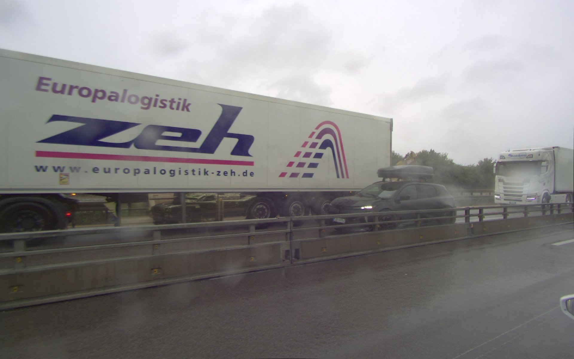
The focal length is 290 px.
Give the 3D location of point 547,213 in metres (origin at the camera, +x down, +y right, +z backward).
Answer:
(1.17, 9.87, -11.23)

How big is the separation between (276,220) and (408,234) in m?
3.66

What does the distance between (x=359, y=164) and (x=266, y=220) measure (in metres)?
7.06

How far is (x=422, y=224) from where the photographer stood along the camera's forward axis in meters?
7.47

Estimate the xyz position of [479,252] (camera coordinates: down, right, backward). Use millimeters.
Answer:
(2020, 5640, -8745)

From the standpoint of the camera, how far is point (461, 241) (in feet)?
29.5

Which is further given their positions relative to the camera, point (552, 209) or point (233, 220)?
point (552, 209)

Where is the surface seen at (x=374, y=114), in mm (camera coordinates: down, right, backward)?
(-2560, 3398, -11678)

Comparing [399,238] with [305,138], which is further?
[305,138]

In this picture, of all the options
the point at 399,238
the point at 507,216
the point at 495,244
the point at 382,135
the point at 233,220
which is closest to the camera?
the point at 233,220

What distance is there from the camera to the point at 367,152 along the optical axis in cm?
1145

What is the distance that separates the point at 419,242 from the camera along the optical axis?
23.7 feet

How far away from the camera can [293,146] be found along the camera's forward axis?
31.9ft

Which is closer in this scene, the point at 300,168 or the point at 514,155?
the point at 300,168

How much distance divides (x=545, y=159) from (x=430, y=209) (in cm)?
1803

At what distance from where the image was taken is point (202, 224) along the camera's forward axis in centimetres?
458

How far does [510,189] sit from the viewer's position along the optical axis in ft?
66.8

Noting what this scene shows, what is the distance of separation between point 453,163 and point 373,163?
60.7 meters

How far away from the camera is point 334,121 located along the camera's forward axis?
10.5m

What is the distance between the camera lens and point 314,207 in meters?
10.1

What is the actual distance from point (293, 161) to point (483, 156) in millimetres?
79598

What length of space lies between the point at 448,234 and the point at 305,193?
14.6 feet

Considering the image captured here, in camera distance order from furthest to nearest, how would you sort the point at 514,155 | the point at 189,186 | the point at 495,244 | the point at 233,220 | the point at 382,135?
the point at 514,155, the point at 382,135, the point at 495,244, the point at 189,186, the point at 233,220
